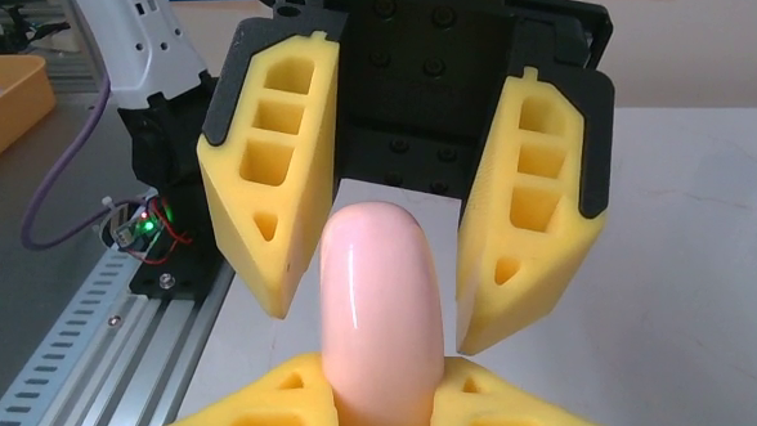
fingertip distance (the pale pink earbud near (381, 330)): 24 mm
